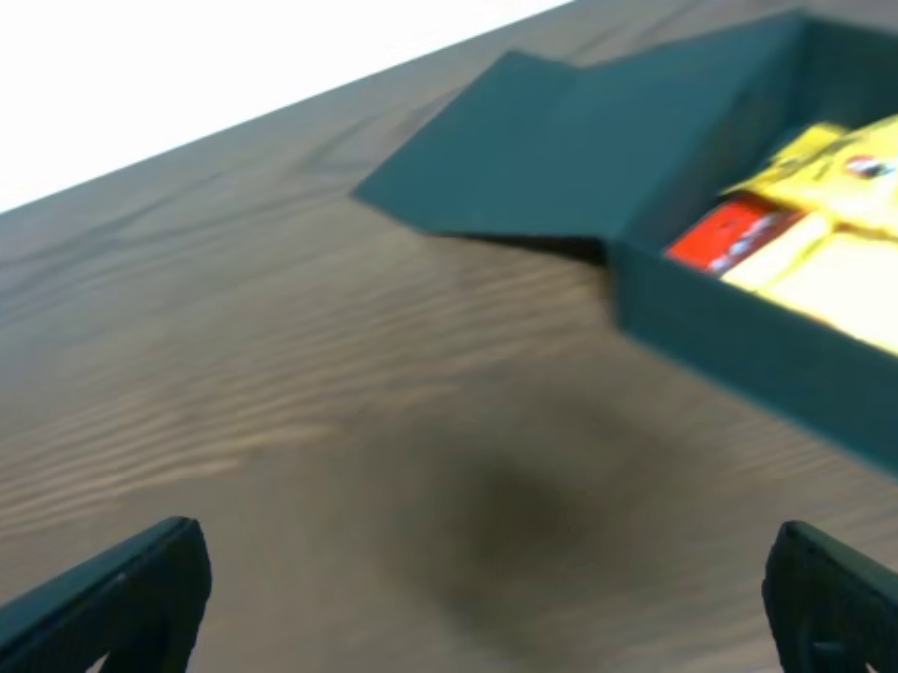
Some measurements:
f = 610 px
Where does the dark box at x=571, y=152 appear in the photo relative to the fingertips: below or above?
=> In the photo, the dark box at x=571, y=152 is above the fingertips.
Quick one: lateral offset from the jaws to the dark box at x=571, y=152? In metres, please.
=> It comes to 0.061m right.
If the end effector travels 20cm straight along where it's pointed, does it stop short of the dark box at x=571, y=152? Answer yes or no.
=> yes
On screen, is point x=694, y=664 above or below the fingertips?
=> Point x=694, y=664 appears below the fingertips in the 2D image.
